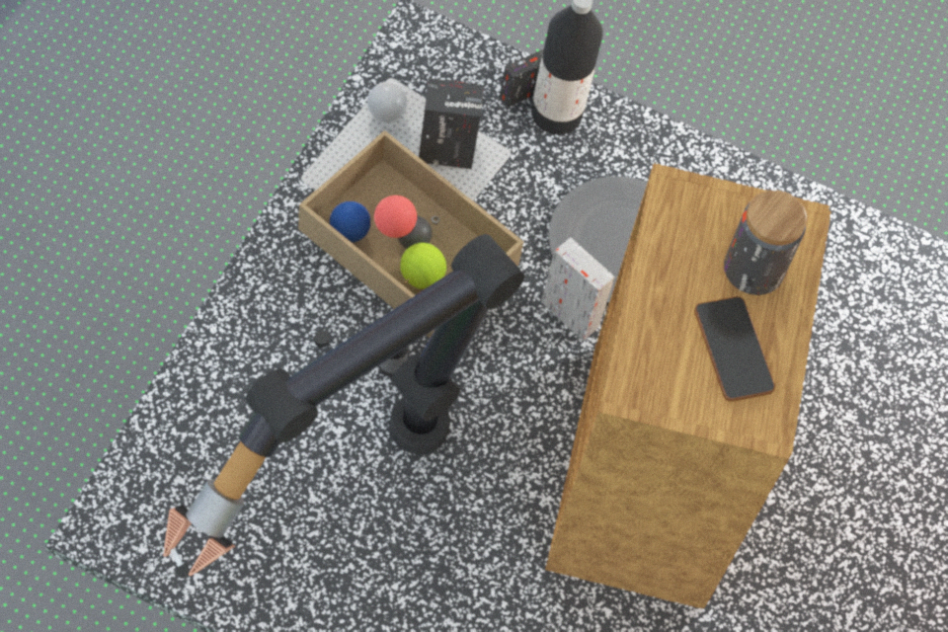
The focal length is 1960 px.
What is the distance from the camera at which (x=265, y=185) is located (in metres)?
4.271

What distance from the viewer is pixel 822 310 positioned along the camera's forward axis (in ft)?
10.481

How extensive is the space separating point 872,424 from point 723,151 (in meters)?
0.543

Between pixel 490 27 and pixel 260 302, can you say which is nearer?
pixel 260 302

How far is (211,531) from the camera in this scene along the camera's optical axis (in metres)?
2.731

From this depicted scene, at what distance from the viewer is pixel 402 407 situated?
9.847 feet

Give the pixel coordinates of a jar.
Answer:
(765, 242)

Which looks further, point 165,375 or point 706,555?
point 165,375

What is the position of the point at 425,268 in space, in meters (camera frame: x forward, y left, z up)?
(3.081, 0.077, 0.075)

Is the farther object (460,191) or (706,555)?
(460,191)

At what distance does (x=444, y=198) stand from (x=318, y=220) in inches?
8.73

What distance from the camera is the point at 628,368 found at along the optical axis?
98.17 inches

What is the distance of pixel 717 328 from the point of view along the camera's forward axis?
252.4 centimetres

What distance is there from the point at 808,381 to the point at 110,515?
3.642 ft

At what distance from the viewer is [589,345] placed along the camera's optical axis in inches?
122.98

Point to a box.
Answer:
[450,122]

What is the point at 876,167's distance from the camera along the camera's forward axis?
14.583 feet

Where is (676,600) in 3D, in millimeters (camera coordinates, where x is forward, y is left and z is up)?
(2922, -302, -424)

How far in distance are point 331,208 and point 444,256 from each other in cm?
20.2
